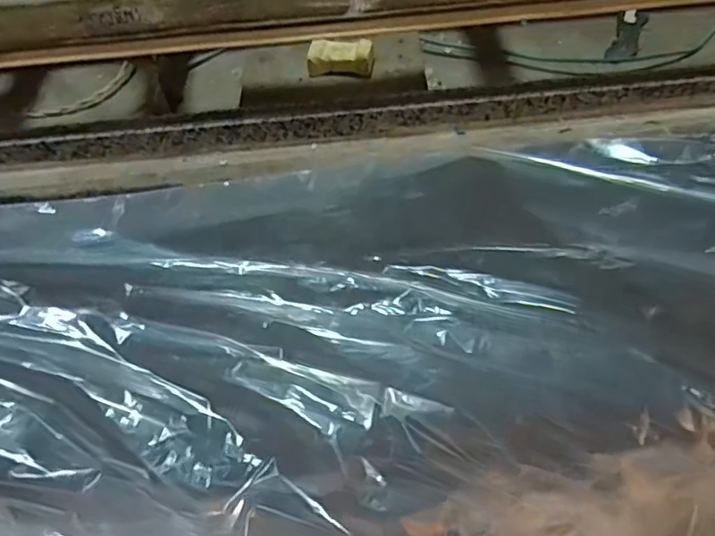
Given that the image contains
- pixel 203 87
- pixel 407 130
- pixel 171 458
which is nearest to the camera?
pixel 171 458

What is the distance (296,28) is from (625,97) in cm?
24.7

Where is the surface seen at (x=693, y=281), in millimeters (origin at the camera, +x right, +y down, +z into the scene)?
(205, 8, 340)

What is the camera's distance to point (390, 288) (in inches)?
13.46

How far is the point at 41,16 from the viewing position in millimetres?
343

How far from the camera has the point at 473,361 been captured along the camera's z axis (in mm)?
319

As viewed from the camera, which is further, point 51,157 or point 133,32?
point 51,157

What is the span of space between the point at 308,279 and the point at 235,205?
6.8 centimetres

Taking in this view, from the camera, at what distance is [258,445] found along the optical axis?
0.320 m

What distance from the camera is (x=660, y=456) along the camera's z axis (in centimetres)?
31.7

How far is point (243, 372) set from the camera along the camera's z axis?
0.331m

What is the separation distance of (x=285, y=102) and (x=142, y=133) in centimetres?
10.9

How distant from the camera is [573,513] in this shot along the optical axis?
353 millimetres

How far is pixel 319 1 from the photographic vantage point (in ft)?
1.137

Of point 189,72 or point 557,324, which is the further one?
point 189,72

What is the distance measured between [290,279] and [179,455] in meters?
0.117

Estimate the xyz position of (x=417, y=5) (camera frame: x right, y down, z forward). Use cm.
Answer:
(3.8, -16.6, 35.2)

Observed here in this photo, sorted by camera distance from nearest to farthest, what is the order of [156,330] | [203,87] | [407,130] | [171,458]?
1. [171,458]
2. [156,330]
3. [407,130]
4. [203,87]

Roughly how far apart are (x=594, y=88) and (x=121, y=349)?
37.0 centimetres

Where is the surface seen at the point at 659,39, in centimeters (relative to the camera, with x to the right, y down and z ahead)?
(25.3, -19.1, 46.7)

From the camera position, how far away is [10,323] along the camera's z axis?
0.324 m

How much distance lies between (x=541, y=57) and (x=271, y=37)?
234 millimetres

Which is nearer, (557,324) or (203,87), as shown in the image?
(557,324)
